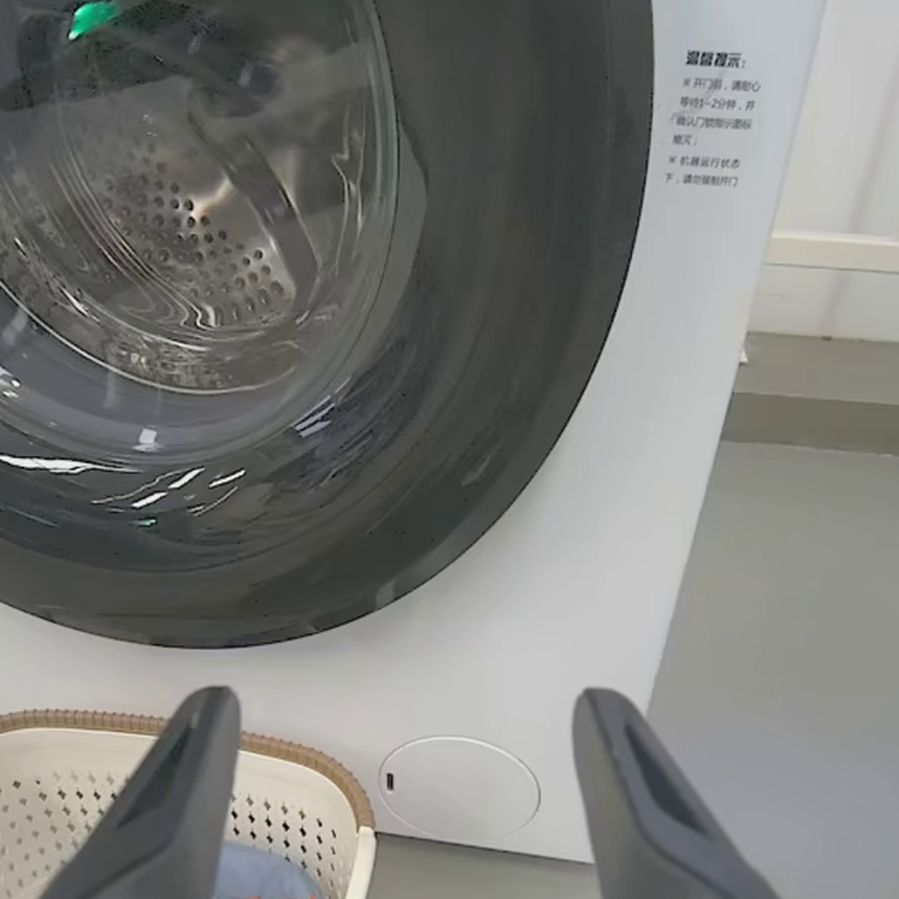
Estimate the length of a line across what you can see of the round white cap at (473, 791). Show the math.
True size: about 10.5 cm
Opposite edges: (377, 778), (540, 801)
Size in pixels = sqrt((540 - 377)^2 + (801 - 778)^2) = 165 px
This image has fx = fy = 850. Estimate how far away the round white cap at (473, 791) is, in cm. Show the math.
Depth = focal length * true size / size in pixels = 850 * 10.5 / 165 = 54.1 cm
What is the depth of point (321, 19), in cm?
33.4
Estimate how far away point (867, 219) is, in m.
1.062
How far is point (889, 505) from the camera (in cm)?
97.1
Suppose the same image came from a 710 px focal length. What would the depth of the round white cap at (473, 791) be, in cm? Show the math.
Depth = focal length * true size / size in pixels = 710 * 10.5 / 165 = 45.2 cm
